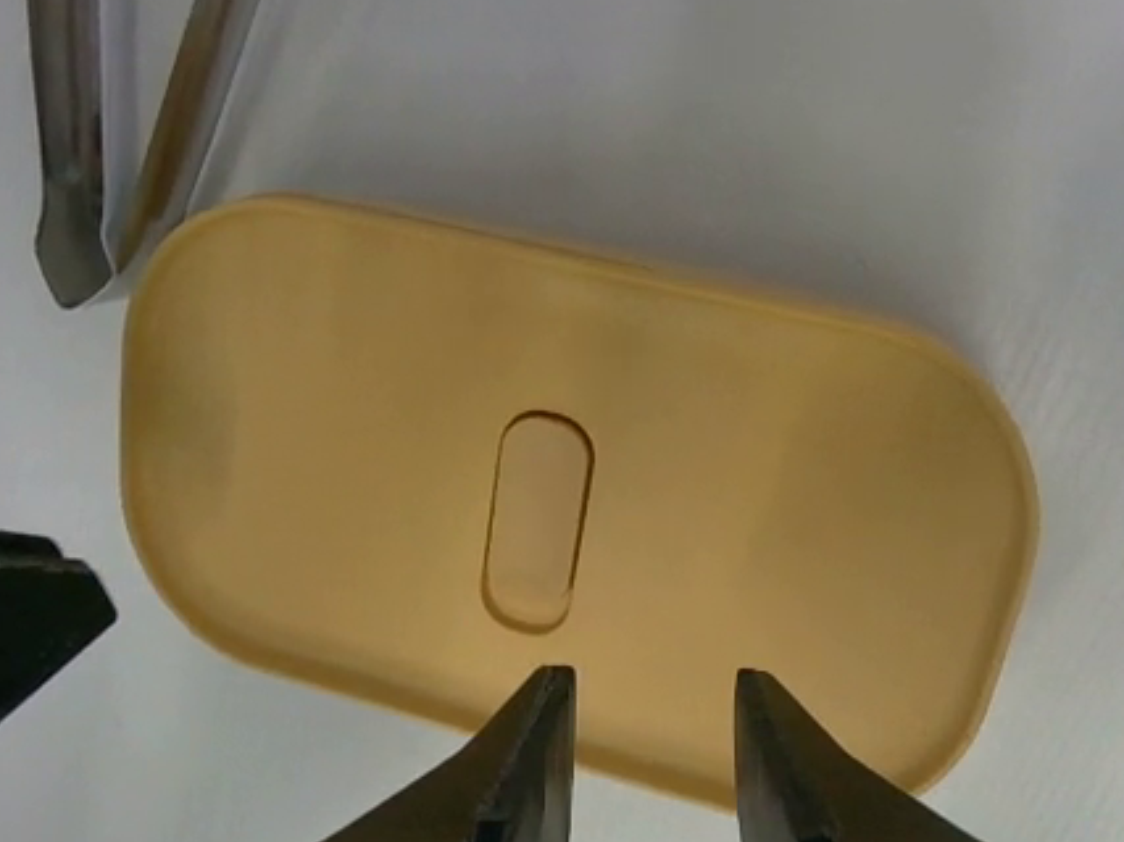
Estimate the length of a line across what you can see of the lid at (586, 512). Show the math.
True span ≈ 18.6 cm
Endpoints: (124, 406), (1014, 611)
Apparent span = √((1014 - 124)² + (611 - 406)²) = 913 px
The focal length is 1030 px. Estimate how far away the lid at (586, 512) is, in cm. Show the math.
Distance = focal length · true span / apparent span = 1030 · 18.6 / 913 = 21.0 cm
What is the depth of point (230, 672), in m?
0.296
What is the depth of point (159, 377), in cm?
21.4
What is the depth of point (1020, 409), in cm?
22.7
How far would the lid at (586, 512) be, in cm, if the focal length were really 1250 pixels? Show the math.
Distance = focal length · true span / apparent span = 1250 · 18.6 / 913 = 25.5 cm
